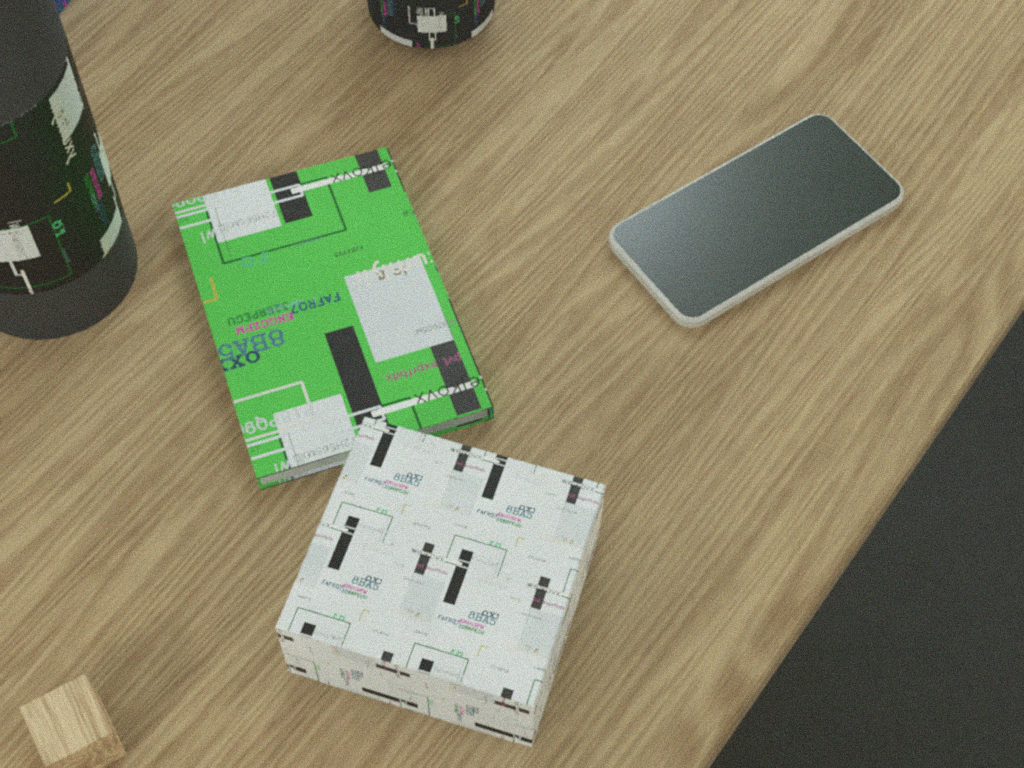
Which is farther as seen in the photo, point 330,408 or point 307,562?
point 330,408

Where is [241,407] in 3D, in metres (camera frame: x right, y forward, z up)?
(-0.130, 0.738, -0.011)

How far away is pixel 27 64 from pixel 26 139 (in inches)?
1.49

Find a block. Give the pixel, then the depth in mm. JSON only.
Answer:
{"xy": [72, 727], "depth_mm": 637}

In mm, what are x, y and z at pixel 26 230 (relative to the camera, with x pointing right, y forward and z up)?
(-221, 698, 70)

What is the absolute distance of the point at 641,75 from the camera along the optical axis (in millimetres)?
868

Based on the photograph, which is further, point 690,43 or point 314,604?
point 690,43

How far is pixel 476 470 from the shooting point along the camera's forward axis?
0.675 meters

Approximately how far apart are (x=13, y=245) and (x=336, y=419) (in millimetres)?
168

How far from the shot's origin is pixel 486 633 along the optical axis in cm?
63.5

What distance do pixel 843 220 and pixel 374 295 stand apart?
9.79 inches

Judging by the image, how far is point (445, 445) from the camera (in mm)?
681

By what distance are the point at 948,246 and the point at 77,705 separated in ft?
1.605

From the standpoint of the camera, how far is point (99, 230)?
2.412ft

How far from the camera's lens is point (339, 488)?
0.670 meters

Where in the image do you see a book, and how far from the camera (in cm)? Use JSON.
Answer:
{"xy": [328, 313], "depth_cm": 76.6}

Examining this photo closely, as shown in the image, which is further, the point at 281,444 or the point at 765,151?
the point at 765,151

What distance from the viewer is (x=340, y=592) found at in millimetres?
644

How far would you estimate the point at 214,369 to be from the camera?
763 mm
